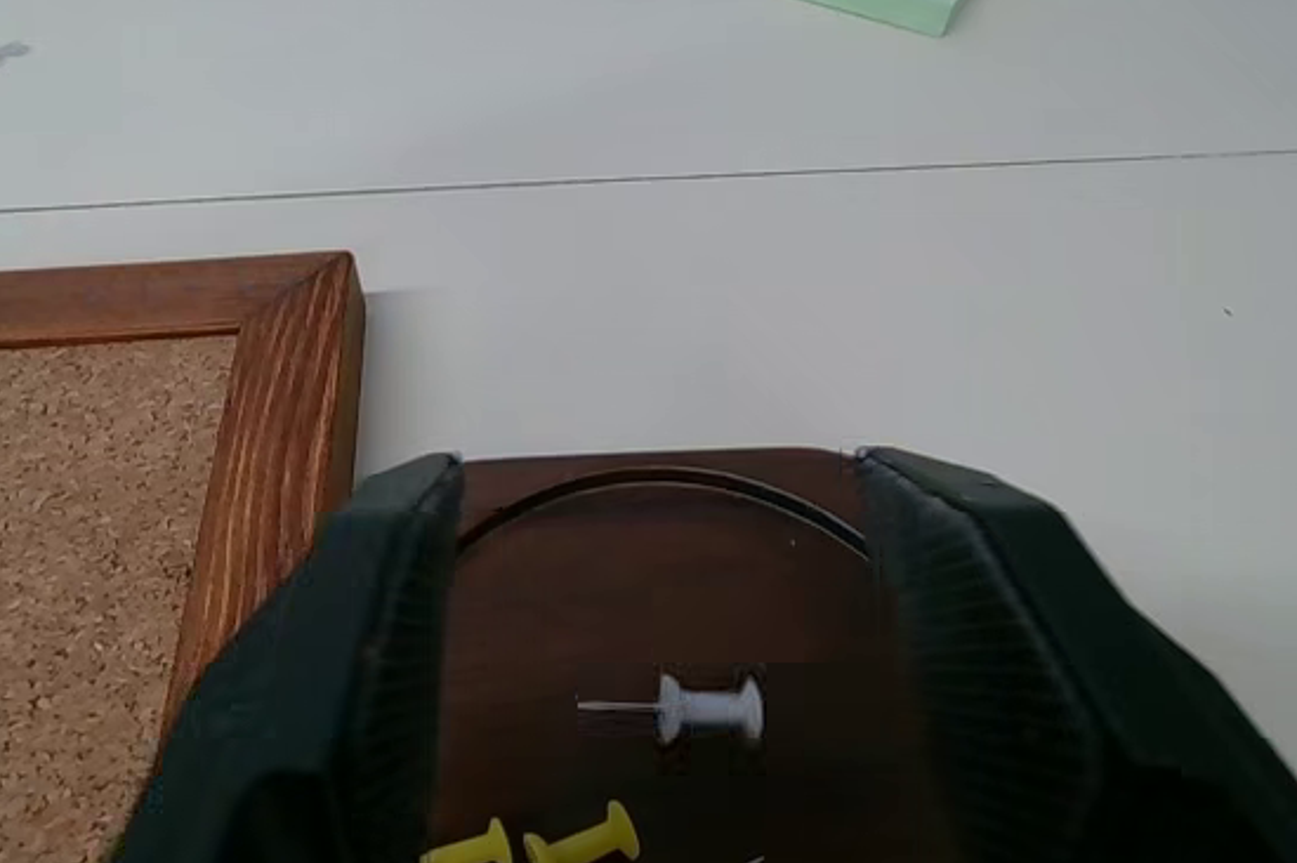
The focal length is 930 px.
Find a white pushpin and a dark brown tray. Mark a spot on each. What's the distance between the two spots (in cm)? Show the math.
White pushpin: at (680, 706), depth: about 12.6 cm
Dark brown tray: at (611, 585), depth: about 13.8 cm
Difference across the image: about 1.7 cm
Depth difference = 13.8 - 12.6 = 1.2 cm
Straight-line distance = sqrt(difference across the image^2 + depth difference^2) = sqrt(1.7^2 + 1.2^2) = 2.1 cm
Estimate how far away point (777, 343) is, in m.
0.184
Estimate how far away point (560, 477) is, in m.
0.147
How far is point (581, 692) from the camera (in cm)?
12.8
